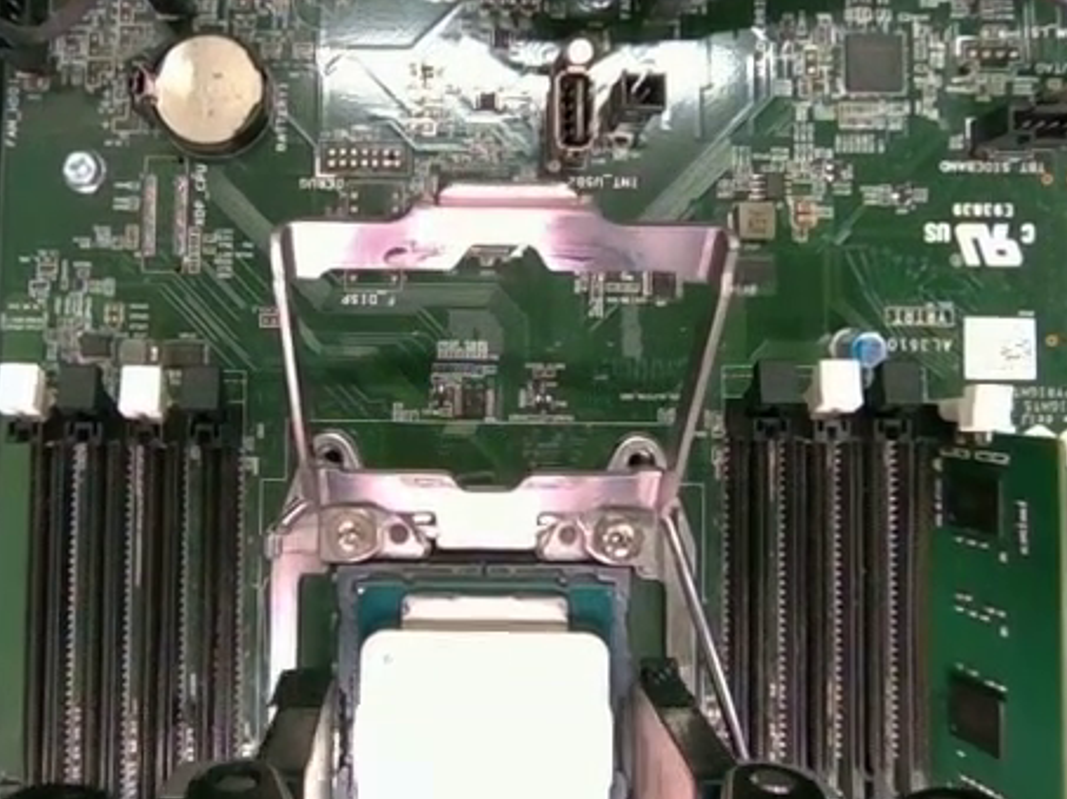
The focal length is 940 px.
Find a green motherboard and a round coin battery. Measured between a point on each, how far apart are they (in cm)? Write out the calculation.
Green motherboard: at (905, 166), depth ≈ 17.1 cm
Round coin battery: at (210, 100), depth ≈ 16.7 cm
Gap in the image plane ≈ 12.7 cm
Depth gap = 17.1 - 16.7 = 0.4 cm
Distance = √(gap in the image plane² + depth gap²) = √(12.7² + 0.4²) = 12.7 cm
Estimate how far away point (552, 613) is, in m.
0.159
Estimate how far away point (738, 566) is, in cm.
16.5
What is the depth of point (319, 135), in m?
0.172
